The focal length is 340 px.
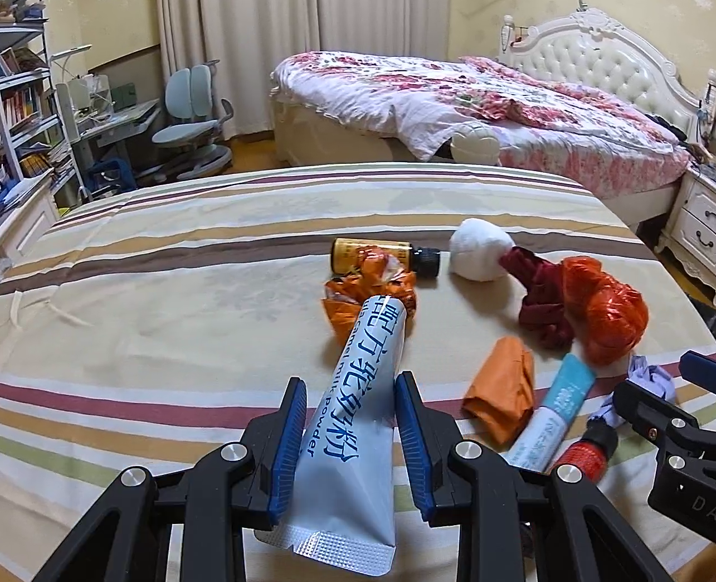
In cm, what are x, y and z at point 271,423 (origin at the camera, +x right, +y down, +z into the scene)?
(-2.4, 3.6, 8.6)

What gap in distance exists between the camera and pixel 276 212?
302 millimetres

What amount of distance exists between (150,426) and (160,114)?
8.851ft

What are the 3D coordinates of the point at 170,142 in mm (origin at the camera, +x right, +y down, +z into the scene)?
(-1145, -924, 1736)

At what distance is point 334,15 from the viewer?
2.071m

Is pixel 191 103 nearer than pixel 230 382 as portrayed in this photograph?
No

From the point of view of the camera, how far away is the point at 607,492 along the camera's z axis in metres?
0.107

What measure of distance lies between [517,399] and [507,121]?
0.723m

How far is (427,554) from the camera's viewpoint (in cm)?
10.0

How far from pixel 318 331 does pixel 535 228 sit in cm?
21.7

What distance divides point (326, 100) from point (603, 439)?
44.10 inches

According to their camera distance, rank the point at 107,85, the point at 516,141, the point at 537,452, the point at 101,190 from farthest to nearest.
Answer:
the point at 107,85
the point at 101,190
the point at 516,141
the point at 537,452

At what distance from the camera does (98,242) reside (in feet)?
0.931

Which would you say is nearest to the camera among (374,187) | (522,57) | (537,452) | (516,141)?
(537,452)

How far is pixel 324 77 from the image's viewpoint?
1.111 meters

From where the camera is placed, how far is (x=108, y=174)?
56.42 inches

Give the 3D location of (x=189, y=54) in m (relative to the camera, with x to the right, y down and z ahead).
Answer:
(-1.225, -1.765, 1.852)

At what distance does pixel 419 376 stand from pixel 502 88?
128.6 centimetres

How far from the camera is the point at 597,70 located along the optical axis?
151.6cm

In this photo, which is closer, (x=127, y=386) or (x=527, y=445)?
(x=527, y=445)

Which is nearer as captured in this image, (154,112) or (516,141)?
(516,141)

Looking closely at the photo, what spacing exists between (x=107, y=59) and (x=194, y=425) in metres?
2.971

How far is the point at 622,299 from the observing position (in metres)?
0.147
